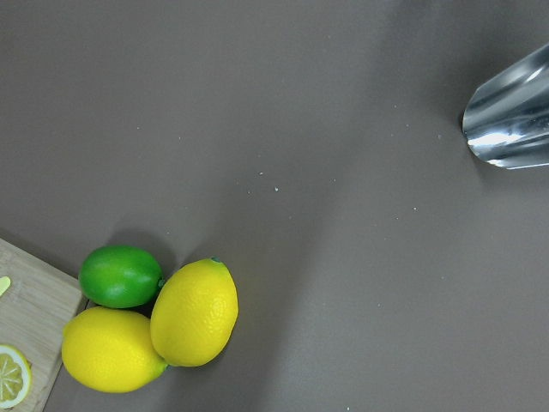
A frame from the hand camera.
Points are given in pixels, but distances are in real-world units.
The vector from point (86,134) to point (372,314) has a length of thirty-one centimetres.
The depth of point (201,185) is thirty-six centimetres.
Between point (86,134) and point (87,364), the one that lies farther from the camera is point (86,134).
Measured from the camera, point (372,314) is thirty-four centimetres away.
The camera sees point (258,249) at a depth of thirty-five centimetres.
Point (61,278) is at a depth of thirty-six centimetres.
